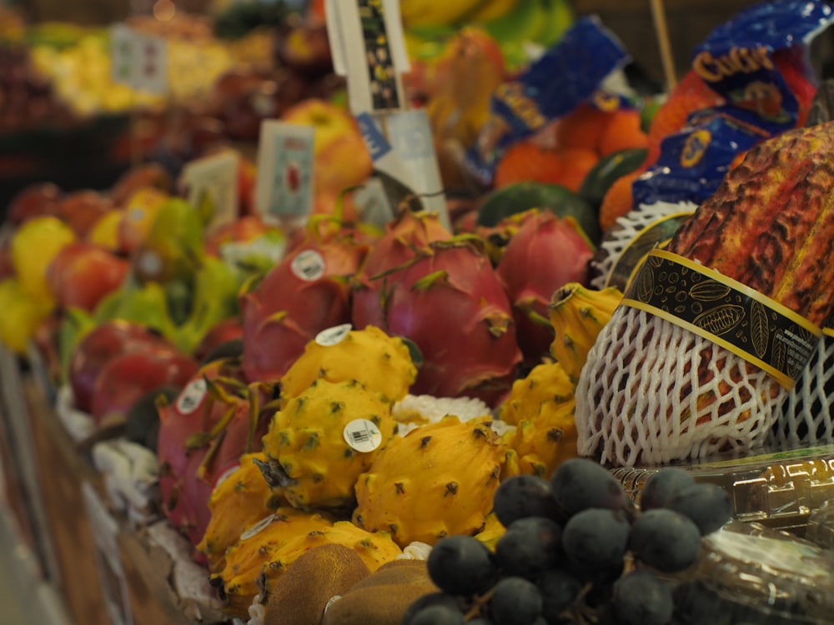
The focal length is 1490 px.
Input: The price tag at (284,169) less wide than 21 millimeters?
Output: No
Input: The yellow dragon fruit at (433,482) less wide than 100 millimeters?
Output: Yes
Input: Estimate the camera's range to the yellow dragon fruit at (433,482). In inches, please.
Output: 29 inches, roughly.
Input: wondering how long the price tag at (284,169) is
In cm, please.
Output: Roughly 8 centimeters at its longest.
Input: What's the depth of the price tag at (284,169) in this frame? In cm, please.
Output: It's 129 centimeters away.
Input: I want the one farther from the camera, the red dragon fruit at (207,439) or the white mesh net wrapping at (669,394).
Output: It would be the red dragon fruit.
